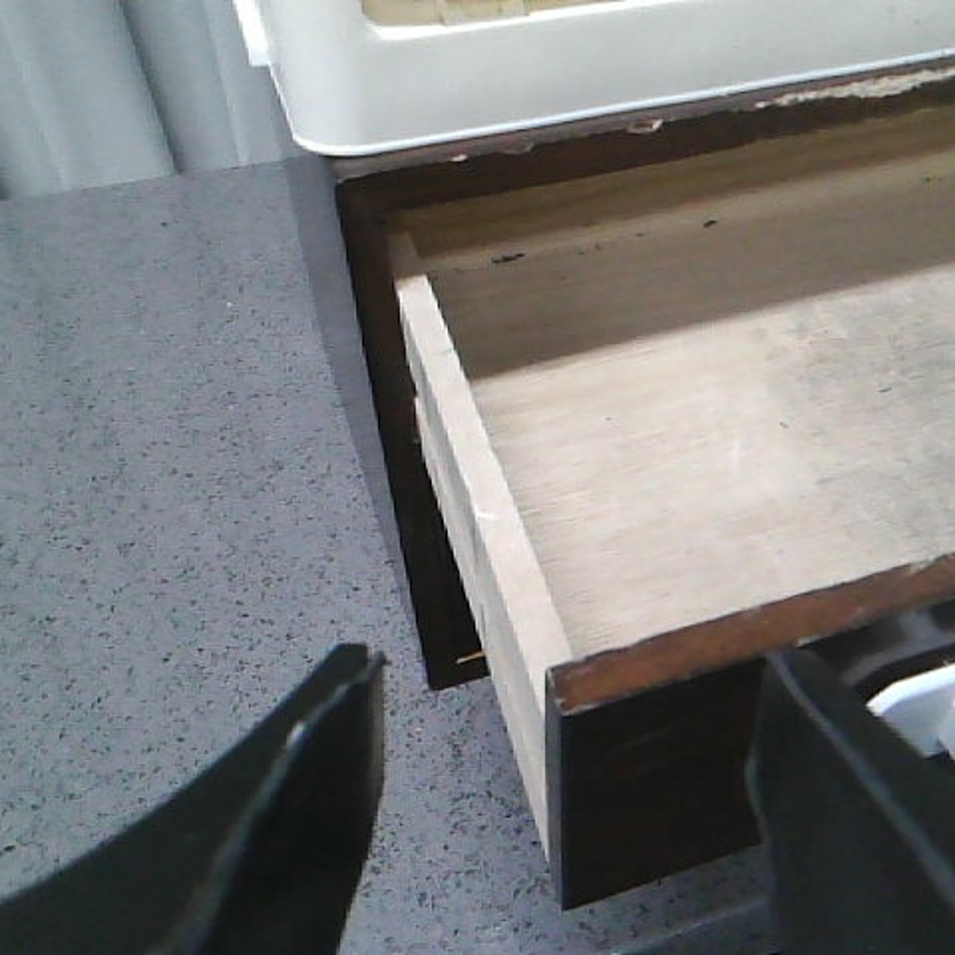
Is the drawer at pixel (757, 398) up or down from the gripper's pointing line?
down
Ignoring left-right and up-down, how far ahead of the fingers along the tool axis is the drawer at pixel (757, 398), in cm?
20.6
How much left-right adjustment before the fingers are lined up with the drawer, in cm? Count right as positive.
+6.3
